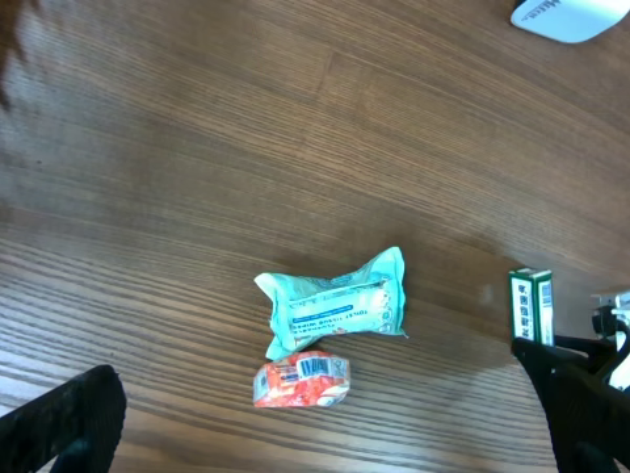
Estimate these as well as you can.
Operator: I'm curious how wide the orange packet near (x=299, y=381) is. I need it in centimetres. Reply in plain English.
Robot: Around 4.0 centimeters across.
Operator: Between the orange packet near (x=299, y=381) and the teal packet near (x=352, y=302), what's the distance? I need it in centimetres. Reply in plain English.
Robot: Just about 7.3 centimeters.
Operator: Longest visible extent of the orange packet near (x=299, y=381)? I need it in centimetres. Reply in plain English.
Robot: I'd say 7.3 centimeters.
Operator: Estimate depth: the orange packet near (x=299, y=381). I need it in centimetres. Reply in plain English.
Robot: 32.8 centimeters or so.
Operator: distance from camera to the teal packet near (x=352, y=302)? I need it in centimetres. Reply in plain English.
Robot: 33.5 centimeters from the camera.
